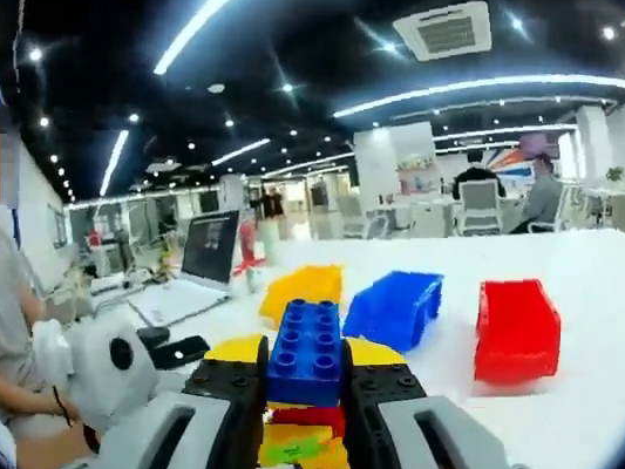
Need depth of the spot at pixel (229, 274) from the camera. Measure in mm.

665

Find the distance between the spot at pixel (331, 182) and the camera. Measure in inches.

194.6

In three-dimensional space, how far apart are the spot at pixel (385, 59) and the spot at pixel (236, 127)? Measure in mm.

2905

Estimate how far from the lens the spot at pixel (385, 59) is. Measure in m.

2.436

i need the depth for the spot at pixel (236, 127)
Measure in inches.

162.6

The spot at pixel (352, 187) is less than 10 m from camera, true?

Yes.

